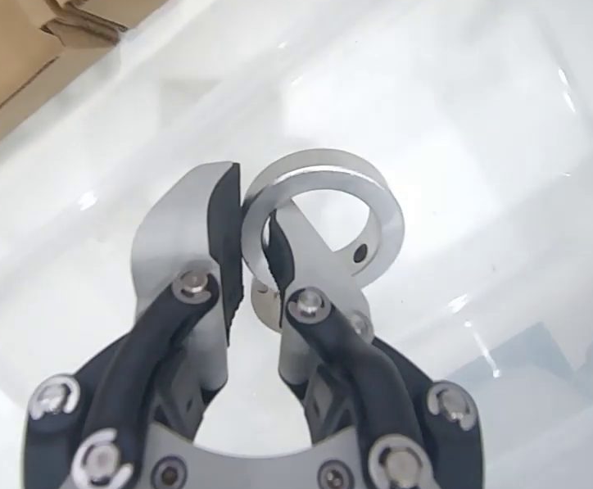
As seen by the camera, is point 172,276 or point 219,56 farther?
point 219,56

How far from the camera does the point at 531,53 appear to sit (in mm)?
205

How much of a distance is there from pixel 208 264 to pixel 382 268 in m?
0.07

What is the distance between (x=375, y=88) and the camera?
0.20 m

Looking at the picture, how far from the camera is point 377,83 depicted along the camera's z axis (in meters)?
0.20

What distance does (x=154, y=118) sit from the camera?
201 mm

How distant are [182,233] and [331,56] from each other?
14.7 centimetres

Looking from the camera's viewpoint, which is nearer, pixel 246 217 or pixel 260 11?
pixel 246 217

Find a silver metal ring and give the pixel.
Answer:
(323, 214)

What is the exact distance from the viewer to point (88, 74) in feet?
0.62

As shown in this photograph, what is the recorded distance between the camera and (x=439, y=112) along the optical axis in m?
0.21

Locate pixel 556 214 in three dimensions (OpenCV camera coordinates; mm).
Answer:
(151, -18, 240)

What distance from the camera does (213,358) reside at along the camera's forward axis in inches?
3.53

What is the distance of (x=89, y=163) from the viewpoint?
20.7cm

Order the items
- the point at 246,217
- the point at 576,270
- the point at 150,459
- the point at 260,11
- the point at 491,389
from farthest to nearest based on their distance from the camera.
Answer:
the point at 491,389, the point at 576,270, the point at 260,11, the point at 246,217, the point at 150,459

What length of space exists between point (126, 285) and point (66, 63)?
13.6 cm

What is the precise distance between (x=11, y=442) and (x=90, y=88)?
10.78 inches

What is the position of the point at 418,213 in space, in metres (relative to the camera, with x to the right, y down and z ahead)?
(0.070, -0.018, 0.234)
